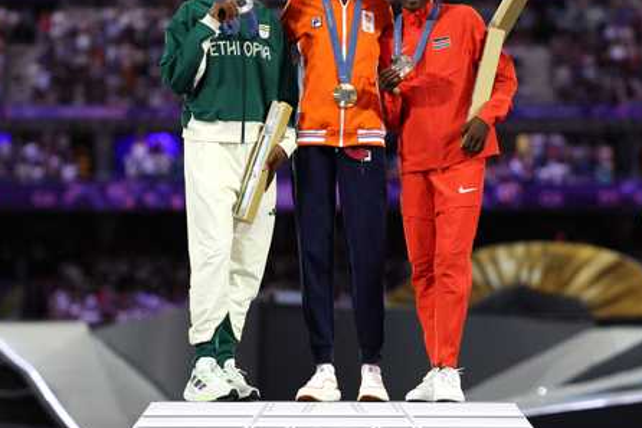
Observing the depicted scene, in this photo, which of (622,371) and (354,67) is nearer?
(354,67)

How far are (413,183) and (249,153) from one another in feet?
2.46

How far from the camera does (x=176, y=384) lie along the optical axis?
19.8 metres

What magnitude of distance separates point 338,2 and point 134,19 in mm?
40372

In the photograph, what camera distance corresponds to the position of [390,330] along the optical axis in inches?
732

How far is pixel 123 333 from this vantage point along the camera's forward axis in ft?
69.3

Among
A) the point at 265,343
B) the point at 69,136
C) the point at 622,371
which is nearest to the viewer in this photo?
the point at 265,343

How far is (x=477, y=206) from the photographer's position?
11135 mm

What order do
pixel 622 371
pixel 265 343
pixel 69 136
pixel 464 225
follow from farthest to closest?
pixel 69 136 > pixel 622 371 > pixel 265 343 > pixel 464 225

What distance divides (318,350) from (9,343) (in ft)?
34.4

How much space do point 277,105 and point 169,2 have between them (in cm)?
4216

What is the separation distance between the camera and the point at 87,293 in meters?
47.5

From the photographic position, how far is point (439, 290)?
432 inches

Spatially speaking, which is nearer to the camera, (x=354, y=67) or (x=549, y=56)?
(x=354, y=67)

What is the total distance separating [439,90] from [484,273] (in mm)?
21939

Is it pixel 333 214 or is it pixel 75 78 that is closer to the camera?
pixel 333 214

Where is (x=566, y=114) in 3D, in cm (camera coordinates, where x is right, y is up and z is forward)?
(436, 176, 4751)

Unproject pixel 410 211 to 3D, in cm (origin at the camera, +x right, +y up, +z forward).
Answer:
(38, 1, 1126)

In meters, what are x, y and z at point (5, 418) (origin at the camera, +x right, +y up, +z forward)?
(-2.48, -1.60, 21.04)

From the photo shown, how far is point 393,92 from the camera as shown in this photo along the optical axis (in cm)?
1131

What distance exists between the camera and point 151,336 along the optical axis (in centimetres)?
2023

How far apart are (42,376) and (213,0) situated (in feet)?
33.7

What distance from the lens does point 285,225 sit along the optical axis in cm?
4973
